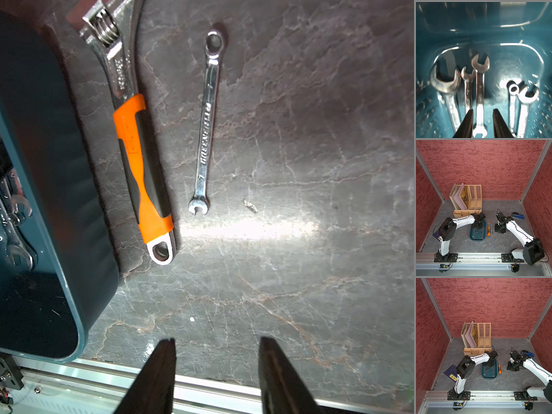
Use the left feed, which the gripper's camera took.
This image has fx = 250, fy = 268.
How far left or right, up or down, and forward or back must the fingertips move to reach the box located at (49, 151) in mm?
left 104 millimetres, up 53 millimetres, forward 90 millimetres
